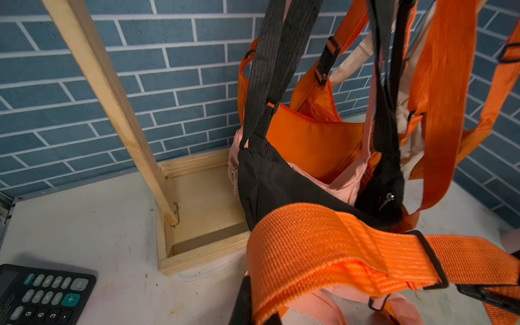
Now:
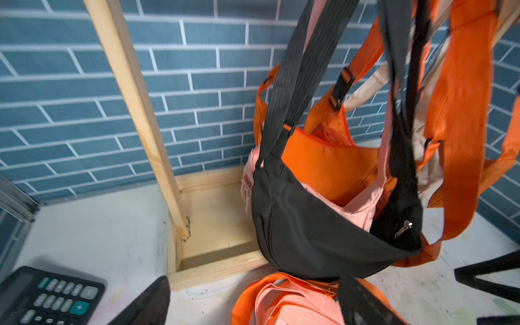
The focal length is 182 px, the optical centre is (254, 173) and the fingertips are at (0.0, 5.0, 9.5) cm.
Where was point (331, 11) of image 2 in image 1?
out of view
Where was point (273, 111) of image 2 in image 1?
[254, 88]
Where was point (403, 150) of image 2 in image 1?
[387, 124]
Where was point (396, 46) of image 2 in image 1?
[381, 13]
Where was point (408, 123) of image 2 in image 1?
[392, 96]
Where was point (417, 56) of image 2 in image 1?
[403, 23]
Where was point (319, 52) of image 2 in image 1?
[300, 20]
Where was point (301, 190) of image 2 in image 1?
[287, 170]
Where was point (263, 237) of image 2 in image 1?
[251, 217]
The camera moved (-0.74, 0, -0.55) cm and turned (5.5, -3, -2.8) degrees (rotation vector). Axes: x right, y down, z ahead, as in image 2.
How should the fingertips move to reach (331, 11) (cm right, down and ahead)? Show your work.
Match in image 1: out of view, so can't triangulate
Depth ≈ 18.5 cm
Right of the camera ≈ 7.8 cm
Down from the camera ≈ -15.5 cm
Offset = (right, down, depth) - fingertips = (7.8, -15.5, 18.5) - (0.0, 5.0, 9.5) = (7.8, -20.5, 9.0) cm
Between the fingers? no
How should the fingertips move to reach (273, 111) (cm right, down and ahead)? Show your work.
Match in image 1: (254, 88)
Lens distortion: small
With the camera's turn undone = (254, 88) rotated by (-5.5, 3, 2.8) degrees = (267, 109)
Disparity in x = 267 - 273 = -6 px, too small to triangulate
Depth ≈ 21.9 cm
Right of the camera ≈ 2.2 cm
Down from the camera ≈ -6.9 cm
Offset = (right, down, depth) - fingertips = (2.2, -6.9, 21.9) - (0.0, 5.0, 9.5) = (2.2, -11.9, 12.4) cm
Between the fingers? no
